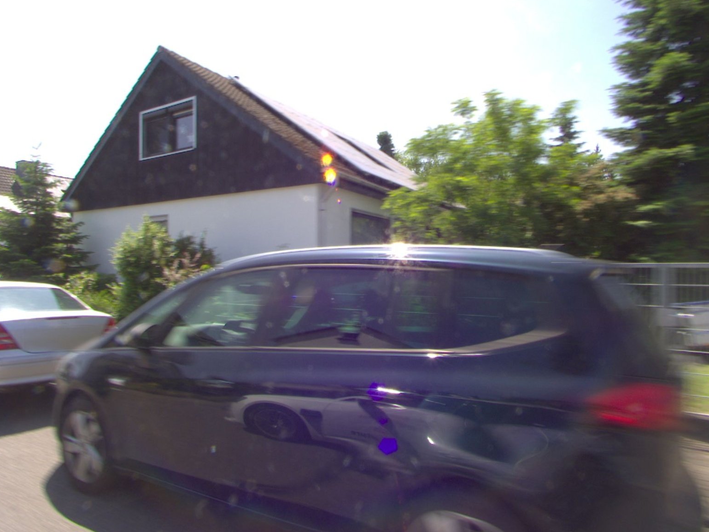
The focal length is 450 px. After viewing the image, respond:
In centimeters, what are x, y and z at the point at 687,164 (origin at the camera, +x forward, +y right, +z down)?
(923, 672, -196)

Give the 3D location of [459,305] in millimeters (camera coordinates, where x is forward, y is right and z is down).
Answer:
(2140, 494, 181)

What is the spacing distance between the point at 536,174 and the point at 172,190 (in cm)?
913

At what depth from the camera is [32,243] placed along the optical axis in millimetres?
12881

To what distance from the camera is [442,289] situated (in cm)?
208

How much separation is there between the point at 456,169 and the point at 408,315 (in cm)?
792

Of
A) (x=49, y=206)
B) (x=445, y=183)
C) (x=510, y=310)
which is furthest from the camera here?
(x=49, y=206)

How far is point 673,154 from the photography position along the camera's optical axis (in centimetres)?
895

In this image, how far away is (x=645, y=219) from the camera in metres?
9.45

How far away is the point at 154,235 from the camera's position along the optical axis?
354 inches

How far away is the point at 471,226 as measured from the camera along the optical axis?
31.0ft

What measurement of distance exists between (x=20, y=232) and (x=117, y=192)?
266cm

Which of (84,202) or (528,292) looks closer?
(528,292)

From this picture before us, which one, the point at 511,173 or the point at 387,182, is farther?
the point at 387,182

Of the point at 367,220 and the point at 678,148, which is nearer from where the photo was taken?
the point at 678,148

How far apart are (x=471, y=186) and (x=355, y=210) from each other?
9.89 ft

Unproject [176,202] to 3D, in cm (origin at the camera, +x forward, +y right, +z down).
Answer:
(1229, -486, -165)

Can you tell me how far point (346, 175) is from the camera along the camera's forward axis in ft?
33.0

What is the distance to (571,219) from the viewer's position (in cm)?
966

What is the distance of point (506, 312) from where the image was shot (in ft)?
6.51

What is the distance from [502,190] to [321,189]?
14.0 feet

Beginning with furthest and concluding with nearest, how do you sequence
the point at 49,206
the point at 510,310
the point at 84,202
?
the point at 84,202, the point at 49,206, the point at 510,310

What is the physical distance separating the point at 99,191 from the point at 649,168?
14654 mm
